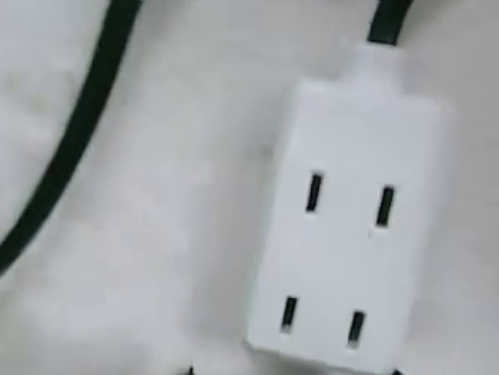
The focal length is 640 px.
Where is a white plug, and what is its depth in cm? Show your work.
Position in the image: (362, 154)
Edge pixels: (322, 366), (383, 46)
Apparent size = √((383 − 322)² + (366 − 46)²) = 326 px
True size ≈ 5.6 cm
Distance from the camera = focal length × true size ÷ apparent size = 640 × 5.6 ÷ 326 = 11.0 cm
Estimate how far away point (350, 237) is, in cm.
11.0
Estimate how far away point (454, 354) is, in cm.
13.7
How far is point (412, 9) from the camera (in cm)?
11.7
